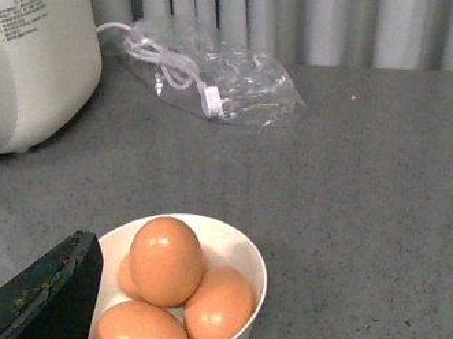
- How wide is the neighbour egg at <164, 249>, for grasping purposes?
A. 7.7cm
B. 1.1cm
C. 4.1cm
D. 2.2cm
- C
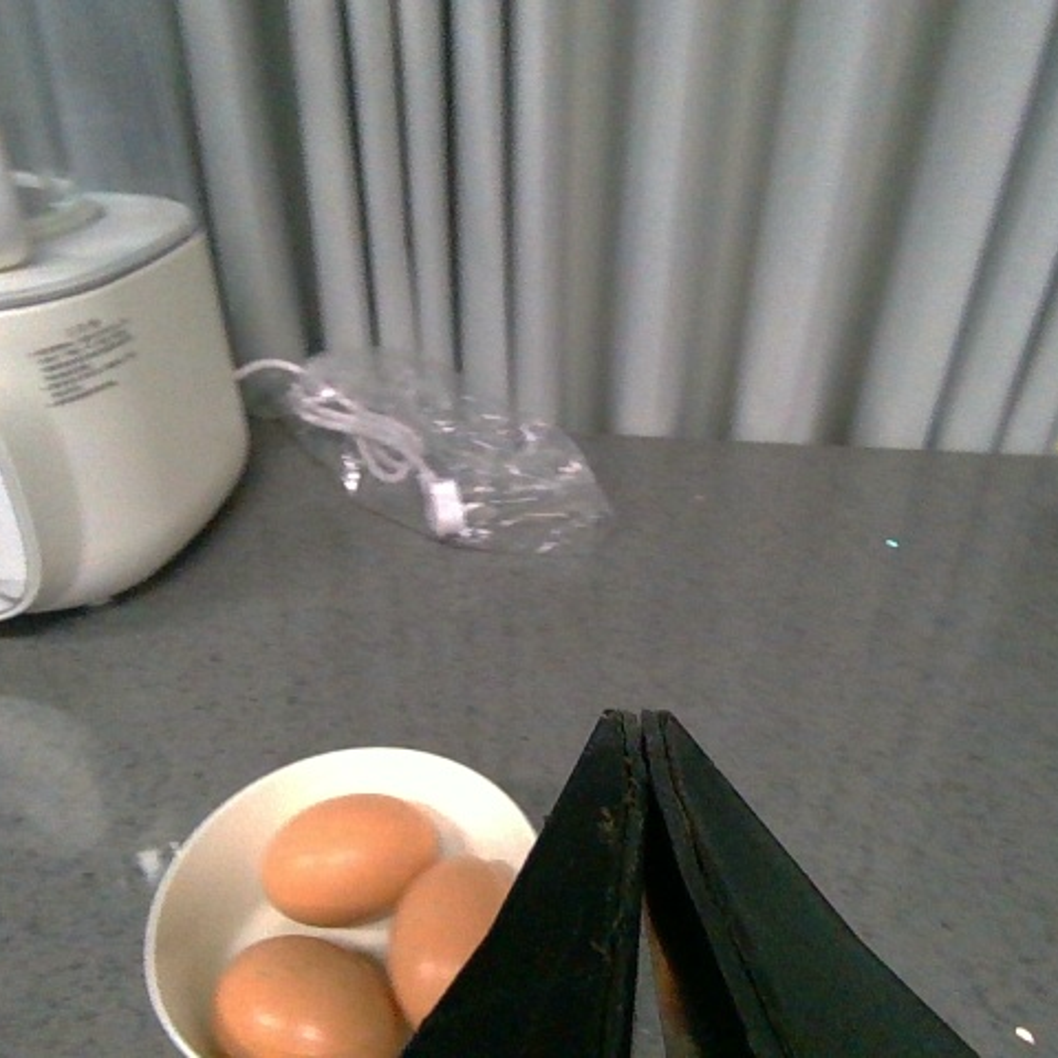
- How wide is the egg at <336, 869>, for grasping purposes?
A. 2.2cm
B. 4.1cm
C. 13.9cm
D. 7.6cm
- B
